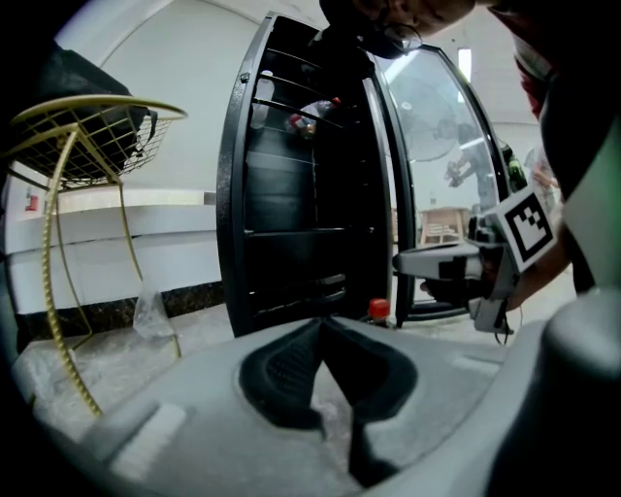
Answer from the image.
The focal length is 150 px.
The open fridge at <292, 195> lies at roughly 22 inches from the camera.
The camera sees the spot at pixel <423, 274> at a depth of 5 inches.
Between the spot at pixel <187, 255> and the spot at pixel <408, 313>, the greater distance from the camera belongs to the spot at pixel <187, 255>.
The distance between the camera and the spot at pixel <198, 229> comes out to 18 inches.
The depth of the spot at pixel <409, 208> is 11 inches.
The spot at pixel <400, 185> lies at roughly 11 inches from the camera.
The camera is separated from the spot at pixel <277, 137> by 20 inches.
